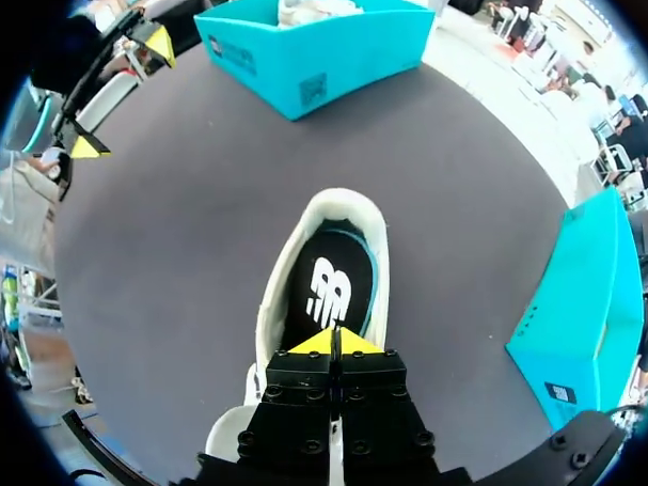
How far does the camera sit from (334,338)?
0.327 ft

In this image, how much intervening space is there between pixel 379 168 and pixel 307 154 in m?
0.09

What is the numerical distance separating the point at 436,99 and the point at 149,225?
0.48m

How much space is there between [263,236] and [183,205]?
0.13m

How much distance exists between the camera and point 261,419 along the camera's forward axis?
51 mm

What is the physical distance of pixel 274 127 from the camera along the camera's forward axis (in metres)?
0.27

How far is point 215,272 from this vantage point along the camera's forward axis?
22.6 cm

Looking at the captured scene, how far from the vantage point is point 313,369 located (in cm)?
7.3

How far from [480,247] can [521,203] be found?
12.7cm

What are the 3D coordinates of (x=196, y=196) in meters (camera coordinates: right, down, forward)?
(-0.163, -0.060, 0.251)

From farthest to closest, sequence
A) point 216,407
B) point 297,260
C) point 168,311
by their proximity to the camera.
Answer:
point 168,311 → point 216,407 → point 297,260

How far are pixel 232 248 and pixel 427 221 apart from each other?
0.22 metres

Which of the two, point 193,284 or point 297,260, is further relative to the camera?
point 193,284

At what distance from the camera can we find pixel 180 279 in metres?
0.23

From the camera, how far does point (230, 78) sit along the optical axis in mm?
319

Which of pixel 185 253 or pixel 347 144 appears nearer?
pixel 185 253

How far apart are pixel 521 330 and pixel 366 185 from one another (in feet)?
0.89

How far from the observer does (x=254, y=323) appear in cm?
21.2

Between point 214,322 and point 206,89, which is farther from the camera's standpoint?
point 206,89

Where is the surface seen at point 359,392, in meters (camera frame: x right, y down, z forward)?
(0.011, 0.051, 0.064)

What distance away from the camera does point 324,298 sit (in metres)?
0.14

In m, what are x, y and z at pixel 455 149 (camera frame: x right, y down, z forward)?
(0.185, -0.136, 0.261)

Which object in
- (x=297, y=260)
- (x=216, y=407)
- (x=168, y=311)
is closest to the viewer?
(x=297, y=260)
